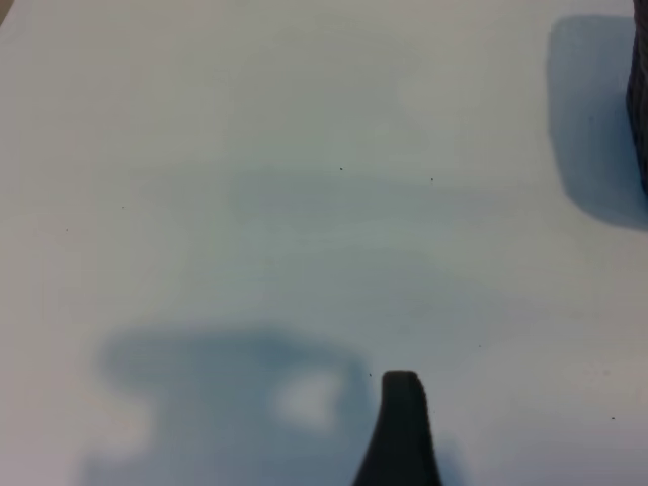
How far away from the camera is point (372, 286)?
267 millimetres

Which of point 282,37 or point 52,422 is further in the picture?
point 282,37

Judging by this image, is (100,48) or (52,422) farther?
(100,48)

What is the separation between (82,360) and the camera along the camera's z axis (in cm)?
24.9

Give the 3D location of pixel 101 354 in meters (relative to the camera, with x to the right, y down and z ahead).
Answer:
(-0.109, 0.060, 0.251)

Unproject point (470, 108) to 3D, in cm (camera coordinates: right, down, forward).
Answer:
(8.6, -7.5, 32.4)

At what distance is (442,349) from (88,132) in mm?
239

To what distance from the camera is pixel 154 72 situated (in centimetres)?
34.0

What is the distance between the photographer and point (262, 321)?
0.258 m

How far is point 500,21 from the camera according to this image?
1.191 ft

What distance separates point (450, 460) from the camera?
228mm

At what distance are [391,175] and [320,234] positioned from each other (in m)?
0.056

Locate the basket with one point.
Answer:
(640, 101)

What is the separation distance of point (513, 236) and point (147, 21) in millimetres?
280

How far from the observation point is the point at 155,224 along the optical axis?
285 mm

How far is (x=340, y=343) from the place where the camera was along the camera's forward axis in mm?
252

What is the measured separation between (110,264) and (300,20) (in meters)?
0.208
